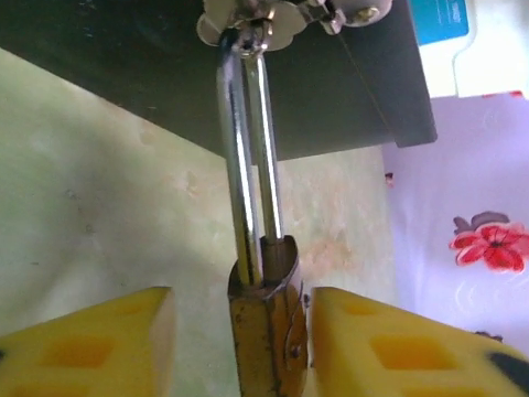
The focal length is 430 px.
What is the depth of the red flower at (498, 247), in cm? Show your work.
Physical span ≈ 6.6 cm
Opposite edges: (497, 269), (500, 223)
Span in the image = √((500 - 497)² + (269 - 223)²) = 46 px
Depth = focal length × physical span / span in the image = 430 × 6.6 / 46 = 61.7 cm
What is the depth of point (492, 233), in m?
0.620
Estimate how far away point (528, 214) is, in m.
0.609
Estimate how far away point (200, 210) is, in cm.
16.5
